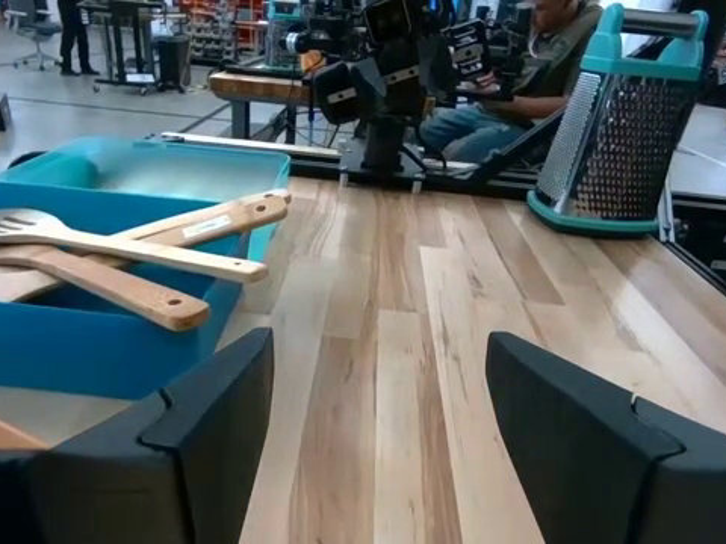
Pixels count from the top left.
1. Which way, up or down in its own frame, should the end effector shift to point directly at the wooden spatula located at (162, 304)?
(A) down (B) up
(A)
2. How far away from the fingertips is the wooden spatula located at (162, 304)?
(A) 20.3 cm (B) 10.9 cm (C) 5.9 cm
(A)
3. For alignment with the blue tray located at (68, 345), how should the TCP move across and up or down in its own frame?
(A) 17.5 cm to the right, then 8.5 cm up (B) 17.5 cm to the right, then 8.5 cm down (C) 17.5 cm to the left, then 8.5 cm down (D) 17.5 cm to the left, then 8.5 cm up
(C)
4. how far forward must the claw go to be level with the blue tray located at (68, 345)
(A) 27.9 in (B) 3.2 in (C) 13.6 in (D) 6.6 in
(D)
